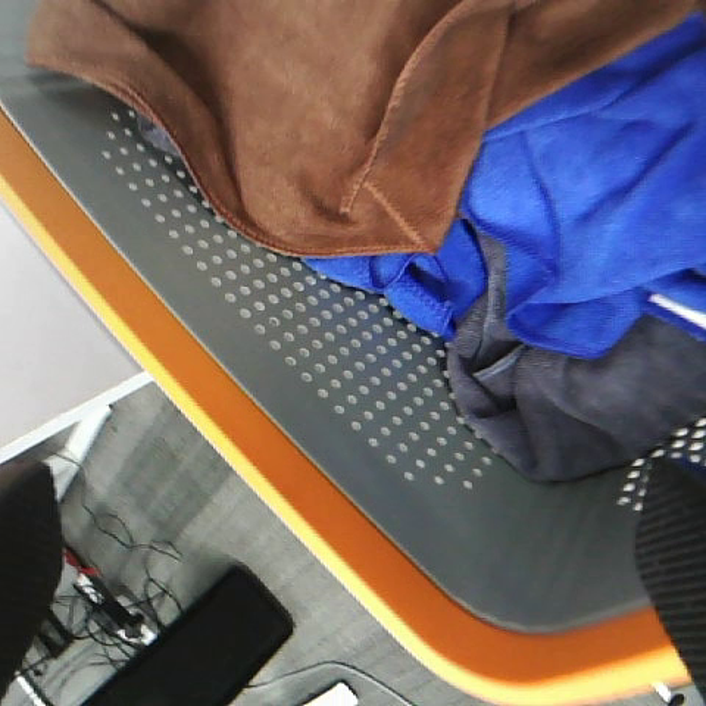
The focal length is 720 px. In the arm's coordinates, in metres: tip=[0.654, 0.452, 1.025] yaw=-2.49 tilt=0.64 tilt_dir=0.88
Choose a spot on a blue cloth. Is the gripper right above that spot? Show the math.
Blue cloth: pixel (618, 206)
Spot straight below the gripper: (674, 197)
Offset right in the picture ~ -0.018 m
Offset up in the picture ~ -0.007 m
Picture right, in the arm's axes = (cos(yaw), sin(yaw)) = (cos(-2.49), sin(-2.49)) = (-0.795, -0.606)
Picture up, in the arm's axes = (-sin(yaw), cos(yaw)) = (0.606, -0.795)
Move = offset right * picture right + offset up * picture up = -0.018 * (-0.795, -0.606) + (-0.007) * (0.606, -0.795) = (0.010, 0.016) m
Target = tip + move = (0.654, 0.452) + (0.010, 0.016) = (0.664, 0.468) m
Length of the move = sqrt(0.010**2 + 0.016**2) = 0.019 m
Lined up (within 0.02 m)? 0.019 < 0.02, so yes
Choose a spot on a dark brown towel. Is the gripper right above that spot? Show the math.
Dark brown towel: pixel (325, 119)
Spot straight below the gripper: (674, 197)
Offset right in the picture ~ -0.139 m
Offset up in the picture ~ 0.012 m
Picture right, in the arm's axes = (cos(yaw), sin(yaw)) = (cos(-2.49), sin(-2.49)) = (-0.795, -0.606)
Picture up, in the arm's axes = (-sin(yaw), cos(yaw)) = (0.606, -0.795)
Move = offset right * picture right + offset up * picture up = -0.139 * (-0.795, -0.606) + 0.012 * (0.606, -0.795) = (0.118, 0.075) m
Target = tip + move = (0.654, 0.452) + (0.118, 0.075) = (0.772, 0.527) m
Length of the move = sqrt(0.118**2 + 0.075**2) = 0.140 m
Lined up (within 0.02 m)? 0.140 >= 0.02, so no
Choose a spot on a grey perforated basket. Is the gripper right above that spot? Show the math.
Grey perforated basket: pixel (325, 369)
Spot straight below the gripper: (674, 197)
Offset right in the picture ~ -0.115 m
Offset up in the picture ~ -0.091 m
Picture right, in the arm's axes = (cos(yaw), sin(yaw)) = (cos(-2.49), sin(-2.49)) = (-0.795, -0.606)
Picture up, in the arm's axes = (-sin(yaw), cos(yaw)) = (0.606, -0.795)
Move = offset right * picture right + offset up * picture up = -0.115 * (-0.795, -0.606) + (-0.091) * (0.606, -0.795) = (0.036, 0.142) m
Target = tip + move = (0.654, 0.452) + (0.036, 0.142) = (0.690, 0.594) m
Length of the move = sqrt(0.036**2 + 0.142**2) = 0.146 m
Lined up (within 0.02 m)? 0.146 >= 0.02, so no
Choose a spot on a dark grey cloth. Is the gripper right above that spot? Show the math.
Dark grey cloth: pixel (574, 414)
Spot straight below the gripper: (674, 197)
Offset right in the picture ~ -0.017 m
Offset up in the picture ~ -0.104 m
Picture right, in the arm's axes = (cos(yaw), sin(yaw)) = (cos(-2.49), sin(-2.49)) = (-0.795, -0.606)
Picture up, in the arm's axes = (-sin(yaw), cos(yaw)) = (0.606, -0.795)
Move = offset right * picture right + offset up * picture up = -0.017 * (-0.795, -0.606) + (-0.104) * (0.606, -0.795) = (-0.050, 0.093) m
Target = tip + move = (0.654, 0.452) + (-0.050, 0.093) = (0.604, 0.545) m
Length of the move = sqrt((-0.050)**2 + 0.093**2) = 0.106 m
Lined up (within 0.02 m)? 0.106 >= 0.02, so no
